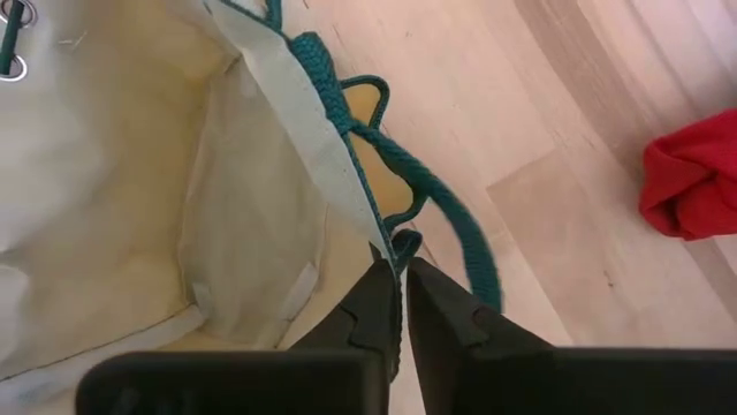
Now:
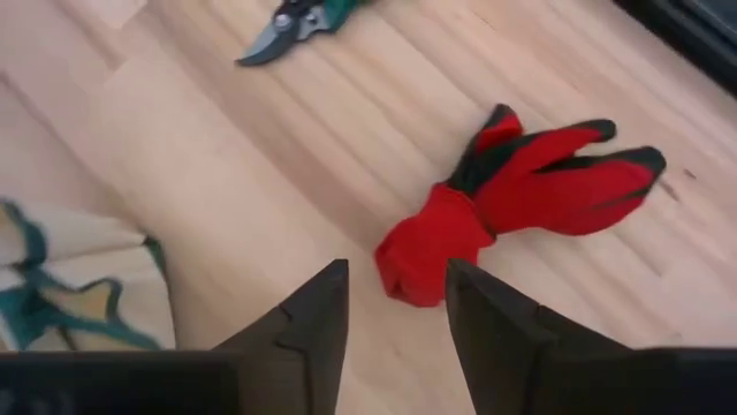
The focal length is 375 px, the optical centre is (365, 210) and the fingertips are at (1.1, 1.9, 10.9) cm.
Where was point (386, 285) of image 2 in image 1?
[646, 196]
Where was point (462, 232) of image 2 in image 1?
out of view
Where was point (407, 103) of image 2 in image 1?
out of view
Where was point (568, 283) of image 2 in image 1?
out of view
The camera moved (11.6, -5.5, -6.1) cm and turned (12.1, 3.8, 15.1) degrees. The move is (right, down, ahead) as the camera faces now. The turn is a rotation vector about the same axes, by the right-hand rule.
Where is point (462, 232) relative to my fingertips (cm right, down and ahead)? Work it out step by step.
Same point in image 1: out of view, so can't triangulate
Depth by eye ≈ 22.1 cm
Right of the camera = (x − centre x) × depth ÷ focal length = (462 − 365) × 22.1 ÷ 375 = 5.7 cm
Down from the camera = (y − centre y) × depth ÷ focal length = (232 − 210) × 22.1 ÷ 375 = 1.3 cm
From the fingertips = (right, down, depth) − fingertips = (5.7, 1.3, 22.1) − (1.1, 1.9, 10.9) = (4.6, -0.6, 11.2) cm
Would closing now pinch that exact spot? no
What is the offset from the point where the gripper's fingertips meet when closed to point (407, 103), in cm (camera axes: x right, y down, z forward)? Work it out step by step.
Same point in image 1: out of view, so can't triangulate
Depth by eye ≈ 28.9 cm
Right of the camera = (x − centre x) × depth ÷ focal length = (407 − 365) × 28.9 ÷ 375 = 3.2 cm
Down from the camera = (y − centre y) × depth ÷ focal length = (103 − 210) × 28.9 ÷ 375 = -8.2 cm
From the fingertips = (right, down, depth) − fingertips = (3.2, -8.2, 28.9) − (1.1, 1.9, 10.9) = (2.1, -10.1, 18.0) cm
Would closing now pinch that exact spot? no
